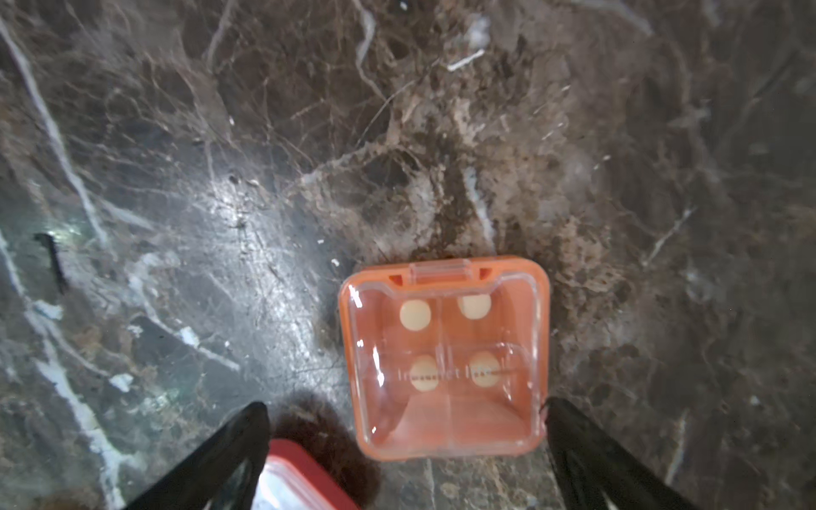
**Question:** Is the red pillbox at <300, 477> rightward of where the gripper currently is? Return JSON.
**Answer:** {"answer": false}

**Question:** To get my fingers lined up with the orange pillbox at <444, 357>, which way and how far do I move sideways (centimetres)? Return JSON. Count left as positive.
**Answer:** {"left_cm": -1.4}

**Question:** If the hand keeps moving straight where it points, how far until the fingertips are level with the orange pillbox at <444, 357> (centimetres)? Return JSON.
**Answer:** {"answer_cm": 1.8}

